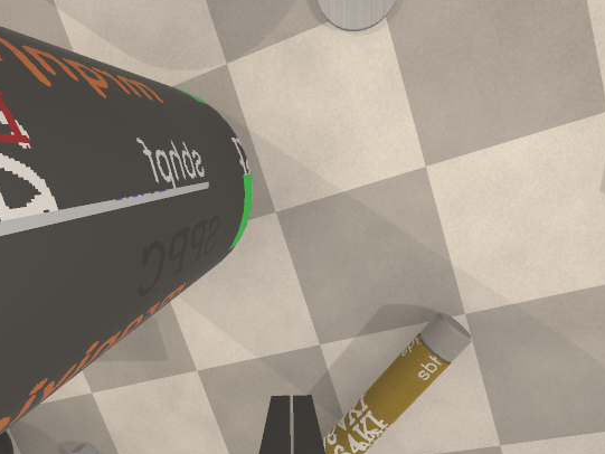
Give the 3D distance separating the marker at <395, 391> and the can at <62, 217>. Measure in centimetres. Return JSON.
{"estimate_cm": 10.9}

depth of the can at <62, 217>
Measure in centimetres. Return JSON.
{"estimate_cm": 4.2}

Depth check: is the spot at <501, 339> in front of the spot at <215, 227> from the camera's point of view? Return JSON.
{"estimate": false}

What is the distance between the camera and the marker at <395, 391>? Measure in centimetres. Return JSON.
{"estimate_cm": 11.6}

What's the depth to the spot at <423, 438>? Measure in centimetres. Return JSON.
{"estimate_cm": 13.2}

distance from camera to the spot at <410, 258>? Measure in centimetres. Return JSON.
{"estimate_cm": 11.9}

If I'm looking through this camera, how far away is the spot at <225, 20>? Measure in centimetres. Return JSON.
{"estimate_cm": 11.3}

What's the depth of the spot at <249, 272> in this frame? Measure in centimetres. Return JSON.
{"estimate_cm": 12.9}

